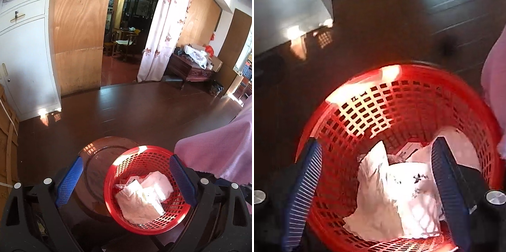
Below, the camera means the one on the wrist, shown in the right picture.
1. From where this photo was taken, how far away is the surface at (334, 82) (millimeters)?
Approximately 1067mm
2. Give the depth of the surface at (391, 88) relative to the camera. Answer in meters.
Approximately 0.310m
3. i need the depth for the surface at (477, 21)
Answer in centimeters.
Approximately 102.7cm
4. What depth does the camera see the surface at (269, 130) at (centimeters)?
Approximately 103.3cm
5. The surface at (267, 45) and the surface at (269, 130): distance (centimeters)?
Approximately 45.3cm
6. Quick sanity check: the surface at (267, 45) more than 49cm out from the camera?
Yes
